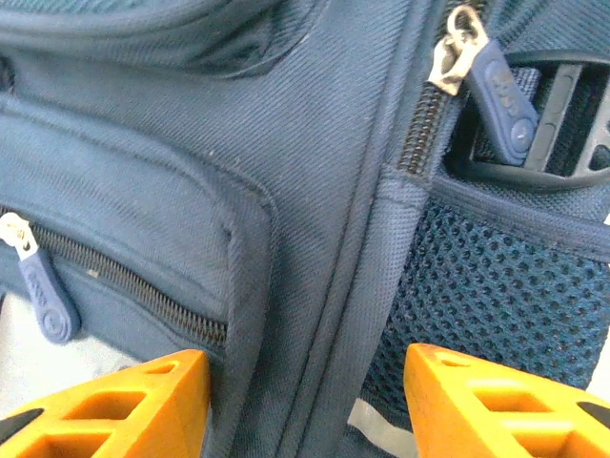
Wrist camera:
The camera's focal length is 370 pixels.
the spot at pixel (246, 176) ↔ the spot at pixel (206, 271) distance (centimetres): 3
the spot at pixel (103, 368) ↔ the spot at pixel (115, 266) distance (centimetres): 4
the spot at pixel (220, 182) ↔ the spot at pixel (254, 292) distance (centimetres): 3
the spot at pixel (206, 271) distance to camera (centimetres): 10
farther from lens, the spot at pixel (103, 368) or the spot at pixel (254, 292): spot at pixel (103, 368)
